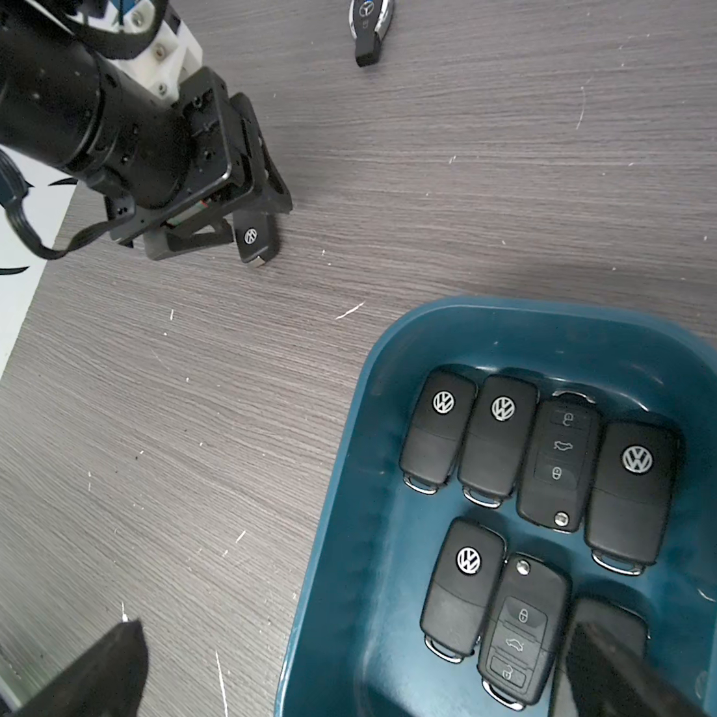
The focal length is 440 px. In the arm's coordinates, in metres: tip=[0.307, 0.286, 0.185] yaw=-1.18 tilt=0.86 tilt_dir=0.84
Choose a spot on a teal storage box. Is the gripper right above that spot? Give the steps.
Teal storage box: at (340, 472)
Where the gripper would land: (505, 580)
Offset right in the image ≈ -0.072 m
Offset up in the image ≈ 0.049 m
Image right, in the arm's axes = (cos(yaw), sin(yaw)) = (cos(-1.18), sin(-1.18)) = (0.381, -0.925)
Image up, in the arm's axes = (-sin(yaw), cos(yaw)) = (0.925, 0.381)
Move = offset right * image right + offset up * image up = -0.072 * (0.381, -0.925) + 0.049 * (0.925, 0.381) = (0.018, 0.085) m
Goal = tip + move = (0.307, 0.286) + (0.018, 0.085) = (0.325, 0.371) m
Distance to move = sqrt(0.018^2 + 0.085^2) = 0.087 m
Lined up (within 0.02 m)? 0.087 >= 0.02, so no
